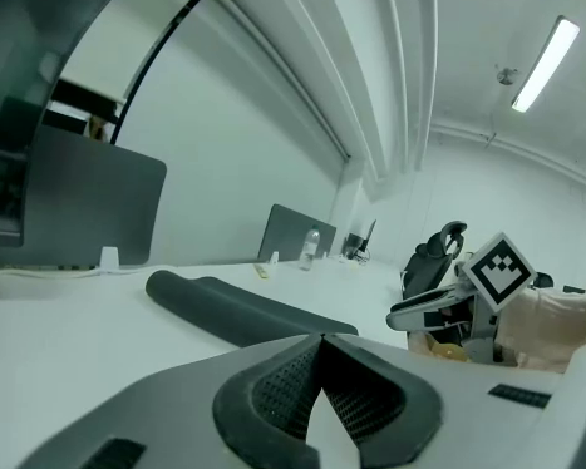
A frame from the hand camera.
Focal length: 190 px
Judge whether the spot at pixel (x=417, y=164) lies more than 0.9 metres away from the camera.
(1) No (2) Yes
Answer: (2)
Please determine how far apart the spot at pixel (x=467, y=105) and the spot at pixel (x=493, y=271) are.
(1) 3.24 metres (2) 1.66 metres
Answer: (1)
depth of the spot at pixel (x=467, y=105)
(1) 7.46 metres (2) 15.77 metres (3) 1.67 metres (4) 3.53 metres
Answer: (3)
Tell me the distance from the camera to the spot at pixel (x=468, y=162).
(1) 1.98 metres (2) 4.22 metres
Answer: (1)
